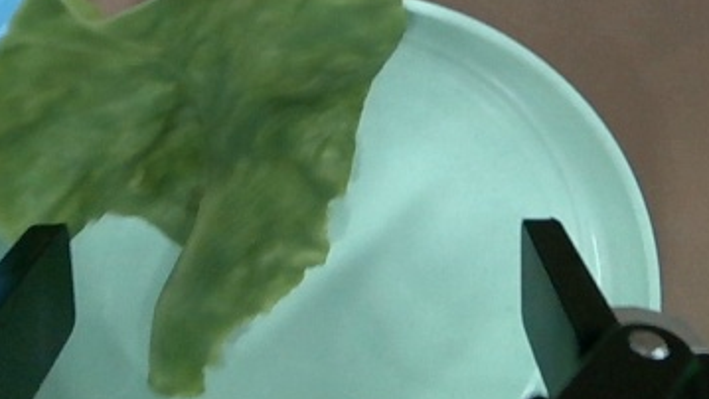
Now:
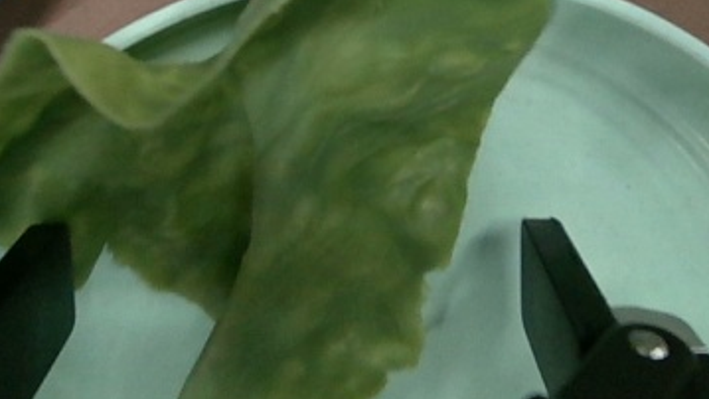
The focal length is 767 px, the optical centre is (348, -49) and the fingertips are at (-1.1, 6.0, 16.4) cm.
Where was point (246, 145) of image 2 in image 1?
[195, 122]
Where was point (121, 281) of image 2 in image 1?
[111, 220]
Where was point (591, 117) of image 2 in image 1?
[446, 87]
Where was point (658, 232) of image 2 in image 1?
[496, 166]
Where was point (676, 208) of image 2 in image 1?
[508, 150]
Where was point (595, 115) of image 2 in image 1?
[449, 86]
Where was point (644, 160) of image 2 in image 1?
[486, 118]
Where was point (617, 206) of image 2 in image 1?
[467, 149]
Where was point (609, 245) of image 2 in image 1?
[463, 177]
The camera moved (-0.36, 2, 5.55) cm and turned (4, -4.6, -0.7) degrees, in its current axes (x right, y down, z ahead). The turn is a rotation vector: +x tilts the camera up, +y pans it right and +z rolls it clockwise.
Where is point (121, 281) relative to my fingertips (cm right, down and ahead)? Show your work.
In image 1: (111, 220)
Lens distortion: small
Corrected for the turn = (111, 220) rotated by (-4, 4.6, 0.7) degrees = (168, 273)
Parallax in x = 168 - 121 = 47 px
Pixels from centre = 168 - 348 = -180 px
Depth = (focal length · move right - pixels from centre · move ahead) / parallax = (767 · (-0.36) - (-180) · 5.55) / 47 = (-276.12 - (-999)) / 47 = 722.88 / 47 = 15.4 cm
Right of the camera = (x - centre x) · depth / focal length = (121 - 348) · 15.4 / 767 = -4.6 cm
Down from the camera = (y - centre y) · depth / focal length = (281 - (-49)) · 15.4 / 767 = 6.6 cm
Offset = (right, down, depth) - fingertips = (-4.6, 6.6, 15.4) - (-1.1, 6.0, 16.4) = (-3.5, 0.6, -1.0) cm
Would the fingertips close on that exact spot? maybe
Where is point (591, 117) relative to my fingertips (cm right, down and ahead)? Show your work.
In image 1: (446, 87)
Lens distortion: small
Corrected for the turn = (446, 87) rotated by (-4, 4.6, 0.7) degrees = (509, 147)
Parallax in x = 509 - 591 = -82 px
Pixels from centre = 509 - 348 = 161 px
Depth = (focal length · move right - pixels from centre · move ahead) / parallax = (767 · (-0.36) - 161 · 5.55) / (-82) = (-276.12 - 893.55) / (-82) = -1169.67 / (-82) = 14.3 cm
Right of the camera = (x - centre x) · depth / focal length = (591 - 348) · 14.3 / 767 = 4.5 cm
Down from the camera = (y - centre y) · depth / focal length = (117 - (-49)) · 14.3 / 767 = 3.1 cm
Offset = (right, down, depth) - fingertips = (4.5, 3.1, 14.3) - (-1.1, 6.0, 16.4) = (5.6, -2.9, -2.1) cm
Would the fingertips close on that exact spot? no
